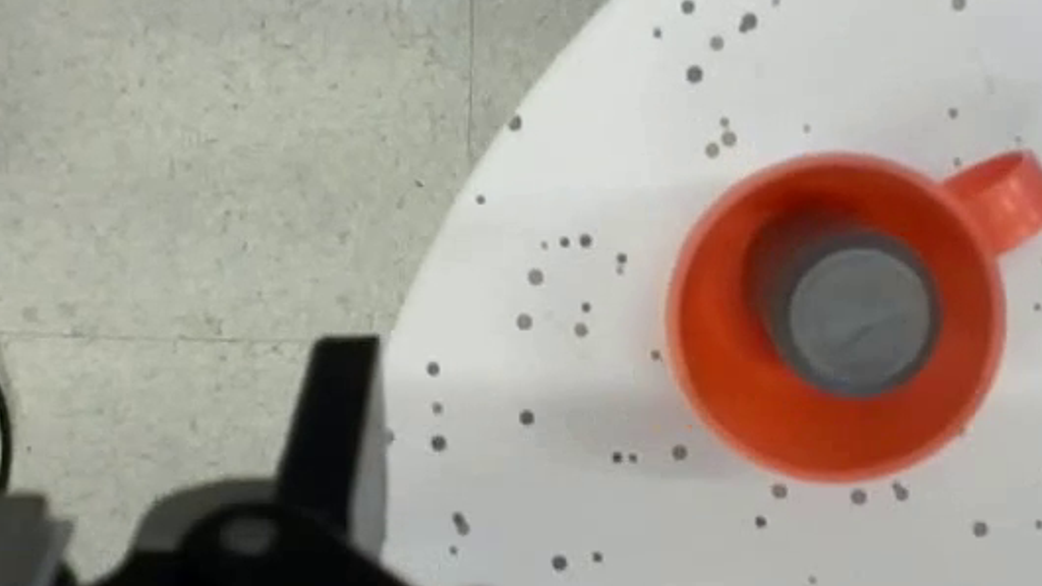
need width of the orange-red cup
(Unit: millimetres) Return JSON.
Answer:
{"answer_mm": 58}
